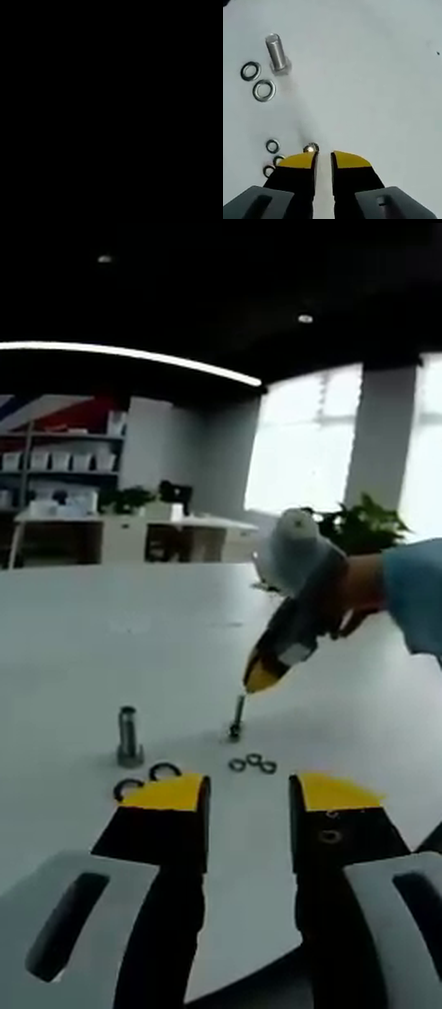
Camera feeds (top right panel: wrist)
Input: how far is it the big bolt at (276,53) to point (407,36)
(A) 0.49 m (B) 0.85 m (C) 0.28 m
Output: C
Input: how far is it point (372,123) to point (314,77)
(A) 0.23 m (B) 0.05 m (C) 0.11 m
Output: C
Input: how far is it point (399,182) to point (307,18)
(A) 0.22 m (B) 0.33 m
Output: B
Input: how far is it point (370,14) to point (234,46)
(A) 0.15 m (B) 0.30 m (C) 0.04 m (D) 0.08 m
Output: B
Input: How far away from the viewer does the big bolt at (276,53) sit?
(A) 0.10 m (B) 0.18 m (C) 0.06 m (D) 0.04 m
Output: B
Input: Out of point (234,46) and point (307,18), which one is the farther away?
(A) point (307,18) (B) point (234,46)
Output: A
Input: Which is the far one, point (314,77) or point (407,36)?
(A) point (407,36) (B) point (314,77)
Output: A
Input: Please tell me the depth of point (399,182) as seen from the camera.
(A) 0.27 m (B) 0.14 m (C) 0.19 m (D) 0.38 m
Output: C
